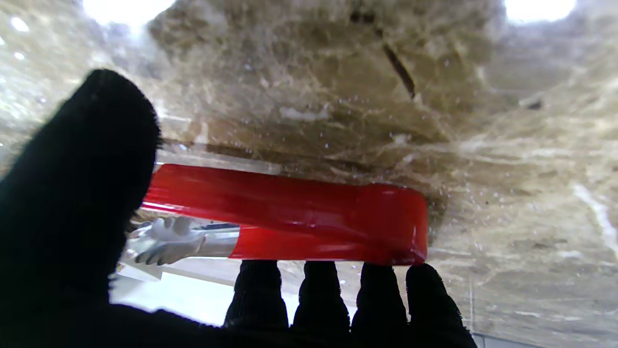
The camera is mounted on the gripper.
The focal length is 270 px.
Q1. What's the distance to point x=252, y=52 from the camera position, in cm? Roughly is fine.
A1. 7 centimeters

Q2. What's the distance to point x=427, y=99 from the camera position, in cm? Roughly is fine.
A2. 7 centimeters

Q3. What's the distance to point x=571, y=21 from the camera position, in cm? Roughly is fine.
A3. 5 centimeters

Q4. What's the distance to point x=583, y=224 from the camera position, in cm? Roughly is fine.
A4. 10 centimeters

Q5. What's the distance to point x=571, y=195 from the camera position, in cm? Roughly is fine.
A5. 9 centimeters

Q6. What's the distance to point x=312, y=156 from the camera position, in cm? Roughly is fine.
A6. 11 centimeters

